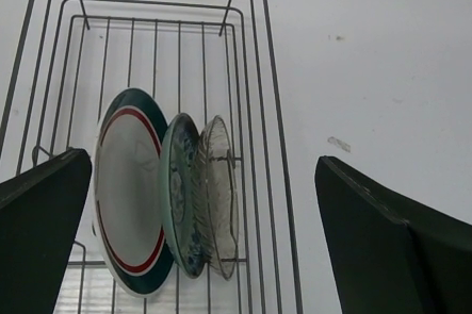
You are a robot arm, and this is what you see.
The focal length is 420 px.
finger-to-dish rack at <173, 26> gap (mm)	443
